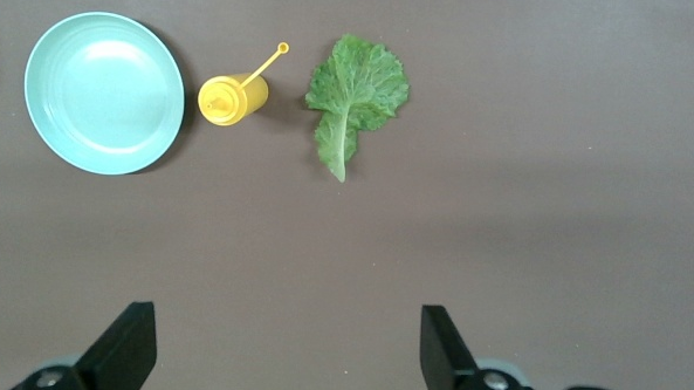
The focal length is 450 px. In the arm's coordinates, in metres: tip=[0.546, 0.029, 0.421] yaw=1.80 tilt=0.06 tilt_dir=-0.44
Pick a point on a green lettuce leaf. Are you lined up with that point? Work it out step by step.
Green lettuce leaf: at (359, 87)
Spot straight below the gripper: (322, 146)
Error right in the picture: about 0.045 m
Error up in the picture: about 0.071 m
Picture right, in the arm's axes = (cos(yaw), sin(yaw)) = (cos(1.80), sin(1.80)) = (-0.227, 0.974)
Picture up, in the arm's axes = (-sin(yaw), cos(yaw)) = (-0.974, -0.227)
Move = error right * picture right + error up * picture up = 0.045 * (-0.227, 0.974) + 0.071 * (-0.974, -0.227) = (-0.079, 0.028) m
Target = tip + move = (0.546, 0.029) + (-0.079, 0.028) = (0.467, 0.057) m
Length of the move = sqrt((-0.079)^2 + 0.028^2) = 0.084 m
Lined up (within 0.02 m)? 0.084 >= 0.02, so no
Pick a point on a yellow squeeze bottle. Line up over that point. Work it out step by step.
Yellow squeeze bottle: at (229, 96)
Spot straight below the gripper: (322, 146)
Error right in the picture: about -0.082 m
Error up in the picture: about 0.067 m
Picture right, in the arm's axes = (cos(yaw), sin(yaw)) = (cos(1.80), sin(1.80)) = (-0.227, 0.974)
Picture up, in the arm's axes = (-sin(yaw), cos(yaw)) = (-0.974, -0.227)
Move = error right * picture right + error up * picture up = -0.082 * (-0.227, 0.974) + 0.067 * (-0.974, -0.227) = (-0.047, -0.095) m
Target = tip + move = (0.546, 0.029) + (-0.047, -0.095) = (0.499, -0.066) m
Length of the move = sqrt((-0.047)^2 + (-0.095)^2) = 0.106 m
Already lined up (within 0.02 m)? 0.106 >= 0.02, so no
